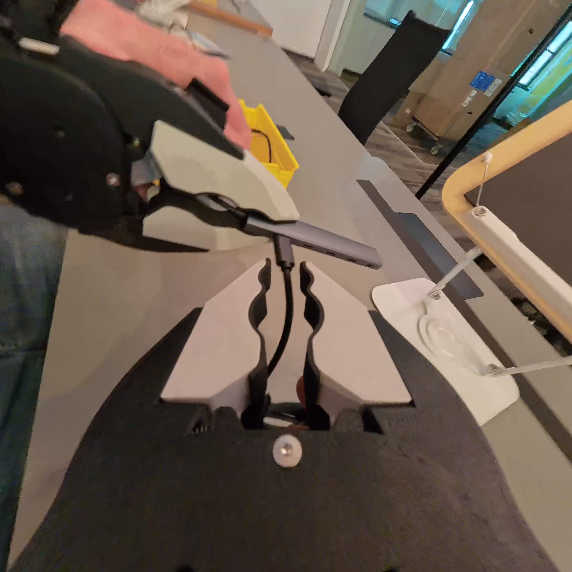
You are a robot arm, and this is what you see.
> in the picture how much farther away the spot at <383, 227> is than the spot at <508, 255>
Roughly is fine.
Approx. 11 in.
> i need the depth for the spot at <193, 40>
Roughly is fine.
Approx. 36 in.
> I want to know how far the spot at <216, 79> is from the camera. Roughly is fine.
Approx. 5 in.
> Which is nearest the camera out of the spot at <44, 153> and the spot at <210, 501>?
The spot at <210, 501>.
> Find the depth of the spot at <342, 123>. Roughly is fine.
Approx. 35 in.
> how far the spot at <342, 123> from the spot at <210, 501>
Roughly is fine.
Approx. 42 in.
